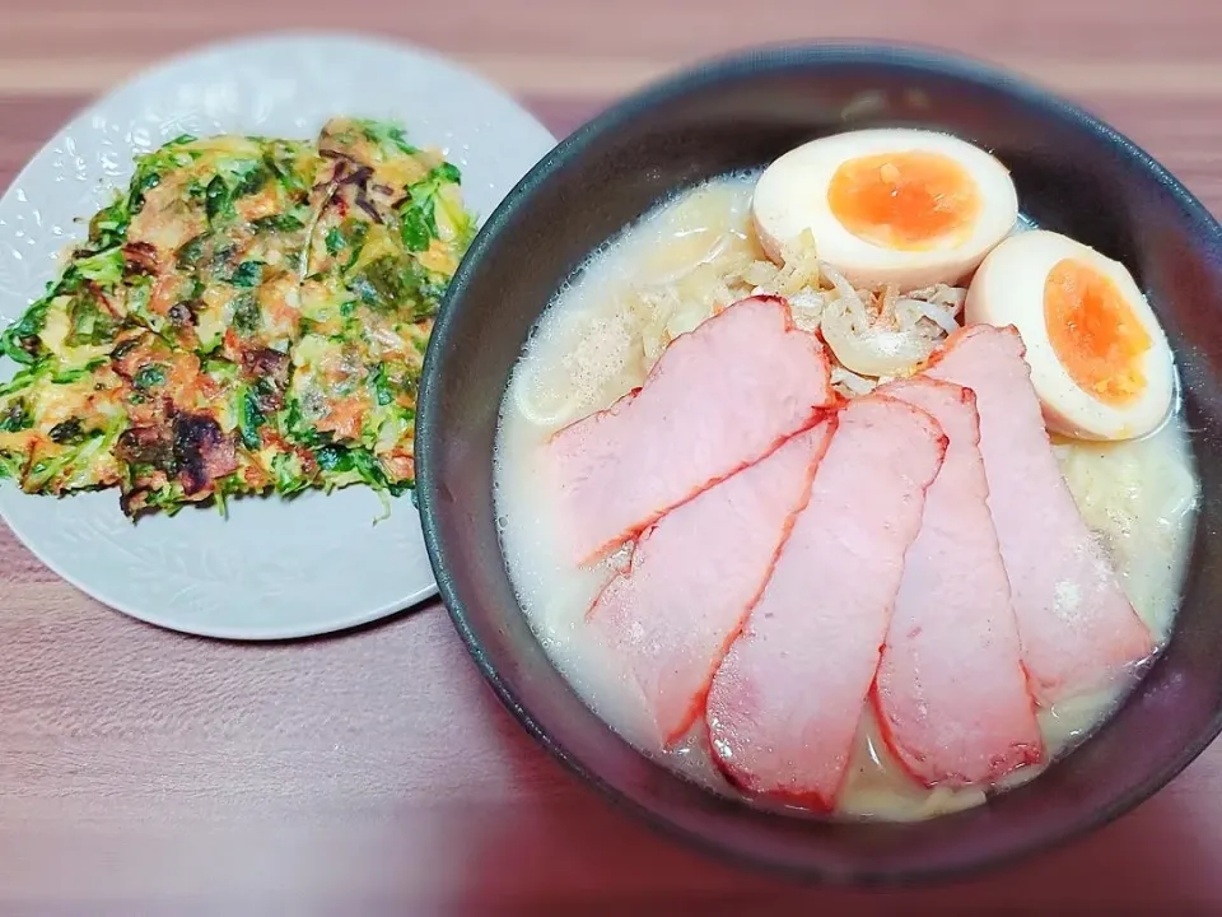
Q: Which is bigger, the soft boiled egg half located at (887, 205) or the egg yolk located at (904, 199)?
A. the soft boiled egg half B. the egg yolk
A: A
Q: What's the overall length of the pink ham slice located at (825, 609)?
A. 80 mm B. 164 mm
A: A
